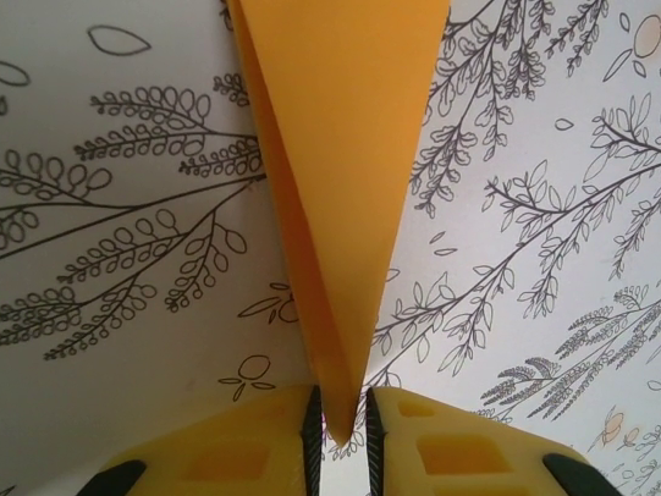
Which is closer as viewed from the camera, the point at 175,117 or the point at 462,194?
the point at 175,117

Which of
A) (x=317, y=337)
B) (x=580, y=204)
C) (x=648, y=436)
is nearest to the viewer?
(x=317, y=337)

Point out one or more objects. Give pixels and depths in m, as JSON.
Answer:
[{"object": "orange paper sheet", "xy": [334, 98], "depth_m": 0.072}]

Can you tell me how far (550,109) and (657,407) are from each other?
0.148 metres

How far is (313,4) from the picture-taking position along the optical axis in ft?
0.216

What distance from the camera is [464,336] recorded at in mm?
113

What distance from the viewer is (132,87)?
62 mm

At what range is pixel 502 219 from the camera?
0.338 feet

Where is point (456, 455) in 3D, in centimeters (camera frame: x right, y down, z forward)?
(1.9, 3.1, 7.2)

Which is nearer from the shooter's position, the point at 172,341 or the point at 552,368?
the point at 172,341

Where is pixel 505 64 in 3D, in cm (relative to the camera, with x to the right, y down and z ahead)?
(3.3, -3.4, 8.7)

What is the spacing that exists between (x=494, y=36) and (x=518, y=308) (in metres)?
0.066

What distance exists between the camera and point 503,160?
0.096 m

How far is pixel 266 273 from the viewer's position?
82 mm

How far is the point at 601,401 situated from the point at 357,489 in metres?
0.094

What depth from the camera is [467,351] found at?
0.115 meters

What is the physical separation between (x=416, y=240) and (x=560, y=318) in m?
0.060

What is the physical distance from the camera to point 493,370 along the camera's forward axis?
0.124 metres
